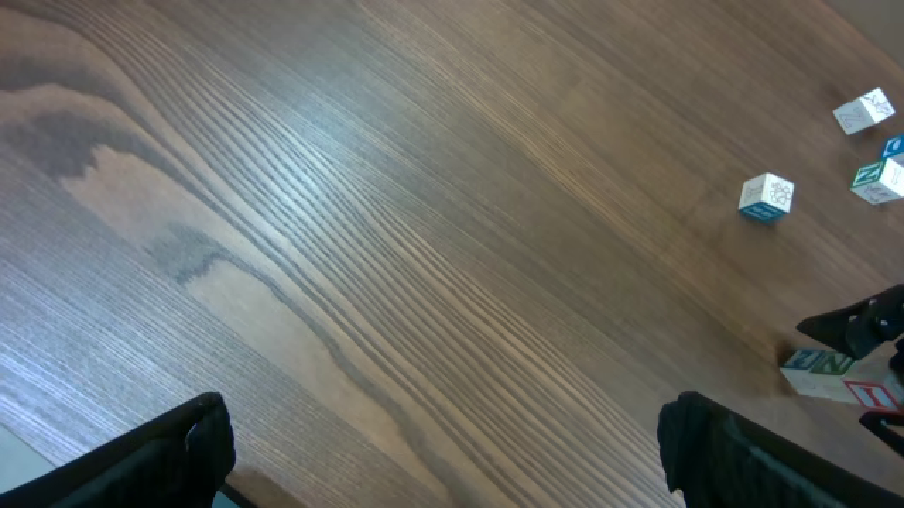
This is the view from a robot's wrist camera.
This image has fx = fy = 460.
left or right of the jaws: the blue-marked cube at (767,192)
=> Going by the photo, right.
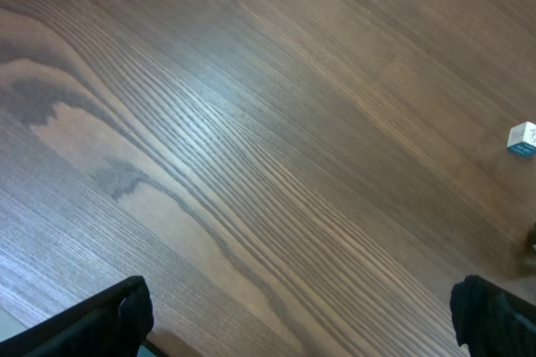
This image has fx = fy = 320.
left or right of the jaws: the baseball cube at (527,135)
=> Going by the photo, right.
